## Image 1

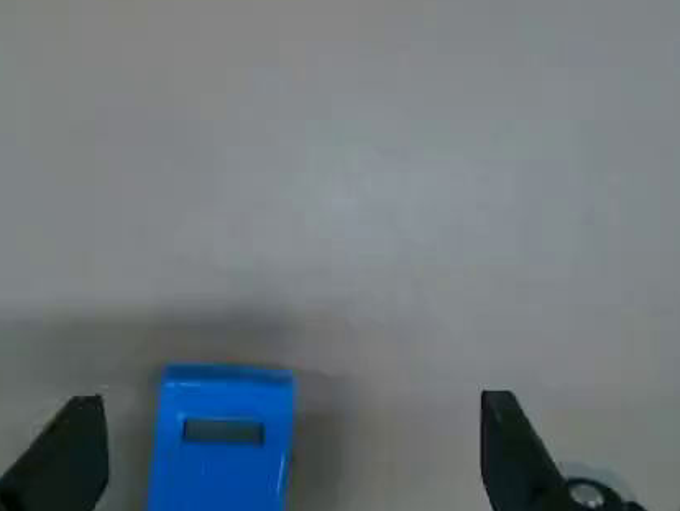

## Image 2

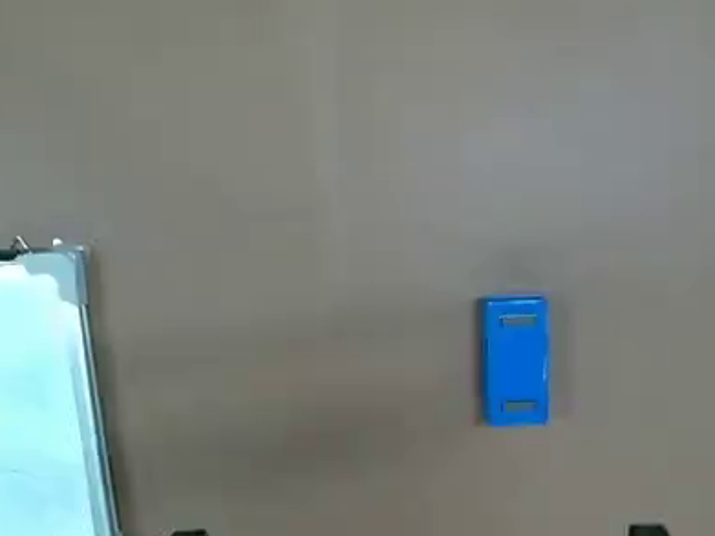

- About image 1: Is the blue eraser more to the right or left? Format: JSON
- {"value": "left"}
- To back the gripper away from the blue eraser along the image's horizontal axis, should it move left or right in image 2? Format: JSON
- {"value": "left"}
